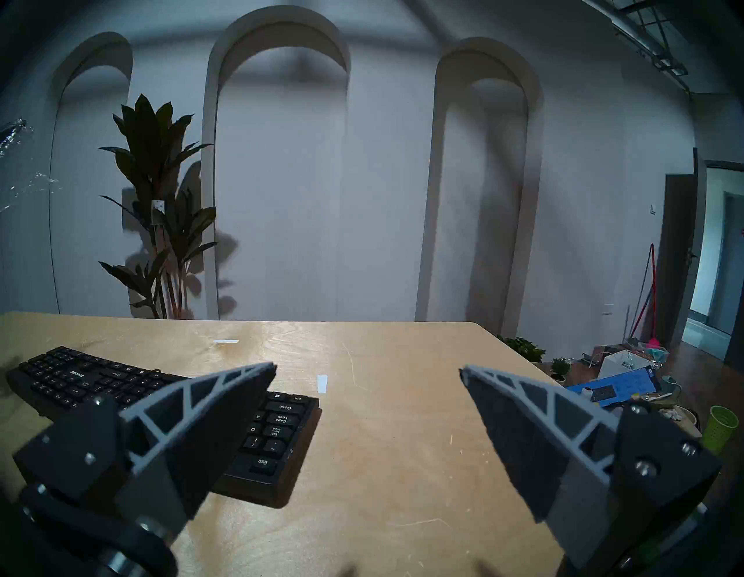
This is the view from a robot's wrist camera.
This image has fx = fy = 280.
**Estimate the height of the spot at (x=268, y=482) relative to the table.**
Its height is 2.6 cm.

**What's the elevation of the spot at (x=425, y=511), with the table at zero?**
Its height is 0.0 cm.

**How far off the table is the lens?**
The camera is at 22.8 cm.

